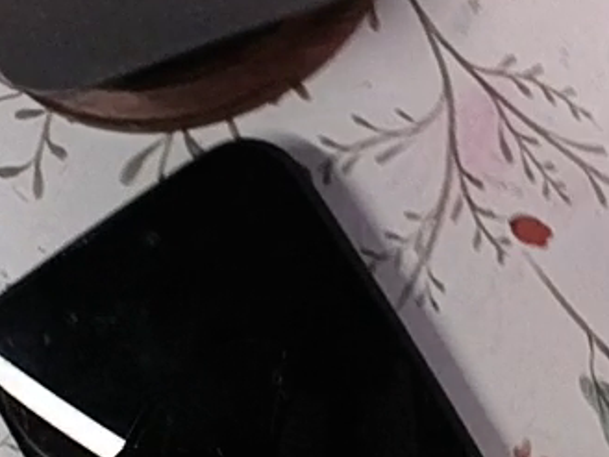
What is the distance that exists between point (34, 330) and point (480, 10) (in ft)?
0.35

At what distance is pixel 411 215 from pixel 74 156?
6.7 centimetres

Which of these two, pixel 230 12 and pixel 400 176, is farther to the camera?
pixel 400 176

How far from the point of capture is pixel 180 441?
0.10 meters

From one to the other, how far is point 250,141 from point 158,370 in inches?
1.70

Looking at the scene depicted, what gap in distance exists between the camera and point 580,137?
113 millimetres

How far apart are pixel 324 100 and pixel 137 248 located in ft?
0.14

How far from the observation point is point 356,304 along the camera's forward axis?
0.10 metres

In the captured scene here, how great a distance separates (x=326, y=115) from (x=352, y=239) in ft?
0.08

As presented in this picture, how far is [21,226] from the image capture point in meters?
0.12

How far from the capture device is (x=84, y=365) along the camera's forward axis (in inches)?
4.18

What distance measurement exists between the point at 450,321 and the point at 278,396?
0.110ft

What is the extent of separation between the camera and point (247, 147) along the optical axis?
10.9 cm

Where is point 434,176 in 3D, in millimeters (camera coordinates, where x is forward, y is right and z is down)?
(114, 24, -10)

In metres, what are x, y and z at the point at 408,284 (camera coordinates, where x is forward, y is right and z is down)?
(0.112, 0.019, 0.010)

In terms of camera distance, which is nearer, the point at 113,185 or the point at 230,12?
the point at 230,12

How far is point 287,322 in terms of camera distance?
0.345ft

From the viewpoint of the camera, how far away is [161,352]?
0.11m

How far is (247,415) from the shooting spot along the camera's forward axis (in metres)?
0.10

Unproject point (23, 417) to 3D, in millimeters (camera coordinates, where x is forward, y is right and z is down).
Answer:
(106, -52, 35)
